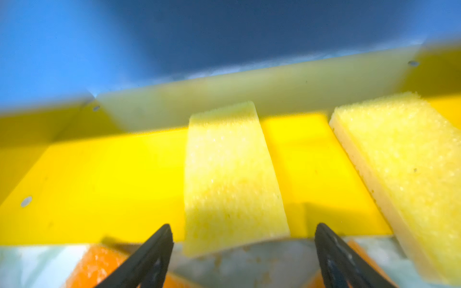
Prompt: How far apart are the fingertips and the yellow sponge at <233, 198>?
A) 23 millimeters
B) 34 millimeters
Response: A) 23 millimeters

